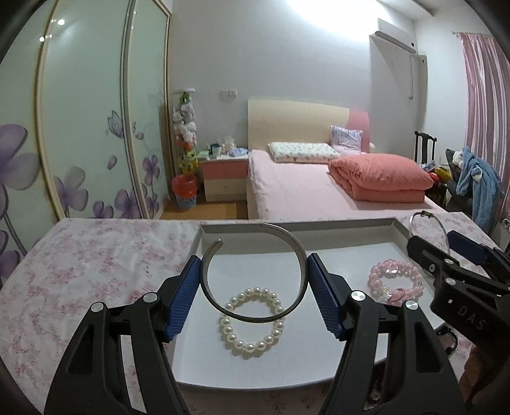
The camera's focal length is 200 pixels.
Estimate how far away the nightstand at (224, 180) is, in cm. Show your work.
Actual size ~ 46.0 cm
Edge pixels: (223, 156), (226, 201)
Apparent size = sqrt((226 - 223)**2 + (201 - 156)**2) = 45 px
Distance from the camera = focal length * actual size / apparent size = 200 * 46.0 / 45 = 204.4 cm
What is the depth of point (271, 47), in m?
1.615
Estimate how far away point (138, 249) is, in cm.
26.4
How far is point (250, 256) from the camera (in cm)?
26.1
